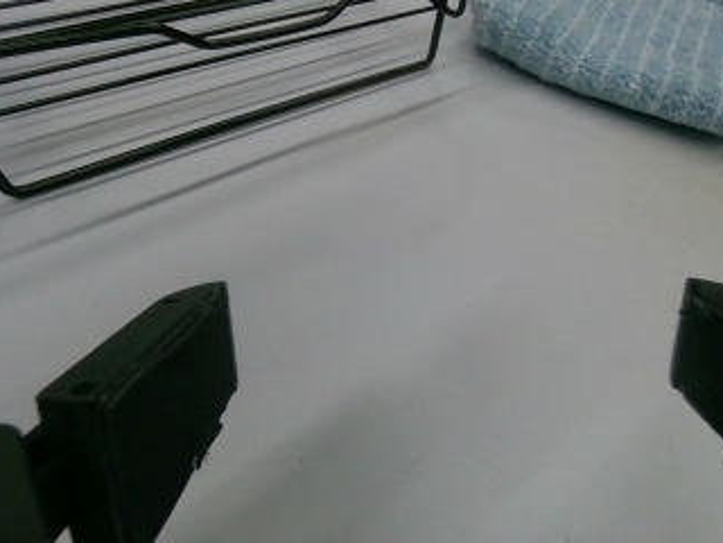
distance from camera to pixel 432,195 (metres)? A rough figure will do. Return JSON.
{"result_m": 0.20}
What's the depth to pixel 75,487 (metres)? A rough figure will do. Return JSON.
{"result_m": 0.07}
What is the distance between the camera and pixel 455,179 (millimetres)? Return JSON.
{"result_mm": 206}
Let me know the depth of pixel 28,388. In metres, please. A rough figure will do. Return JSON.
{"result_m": 0.15}
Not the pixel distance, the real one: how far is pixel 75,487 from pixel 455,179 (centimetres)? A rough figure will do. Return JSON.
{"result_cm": 17}
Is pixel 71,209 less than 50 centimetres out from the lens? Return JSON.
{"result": true}
